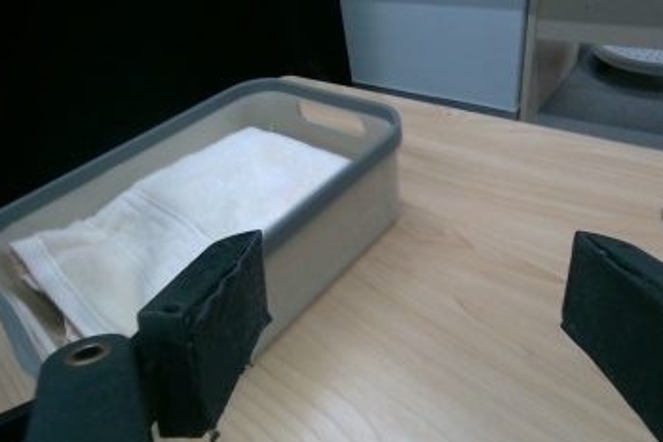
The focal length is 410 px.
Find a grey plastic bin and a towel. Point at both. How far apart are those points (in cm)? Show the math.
Grey plastic bin: at (337, 222), depth ≈ 27.7 cm
Towel: at (101, 262), depth ≈ 28.5 cm
Gap in the image plane ≈ 16.7 cm
Depth gap = 28.5 - 27.7 = 0.8 cm
Total distance = √(gap in the image plane² + depth gap²) = √(16.7² + 0.8²) = 16.7 cm
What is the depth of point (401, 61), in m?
1.457
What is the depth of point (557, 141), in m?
0.403
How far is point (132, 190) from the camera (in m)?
0.327
